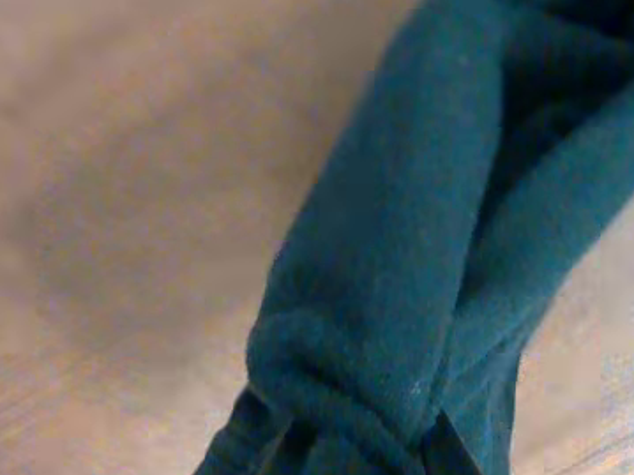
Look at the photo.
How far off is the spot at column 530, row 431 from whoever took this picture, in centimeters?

Looks like 25.8 centimeters.

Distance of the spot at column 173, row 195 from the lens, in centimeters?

The depth is 27.0 centimeters.

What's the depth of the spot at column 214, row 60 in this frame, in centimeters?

Depth: 26.0 centimeters.

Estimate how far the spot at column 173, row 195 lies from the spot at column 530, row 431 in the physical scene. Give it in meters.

Best guess: 0.197 meters.

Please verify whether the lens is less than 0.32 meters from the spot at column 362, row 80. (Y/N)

Y.

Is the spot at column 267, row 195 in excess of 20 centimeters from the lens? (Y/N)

Y.

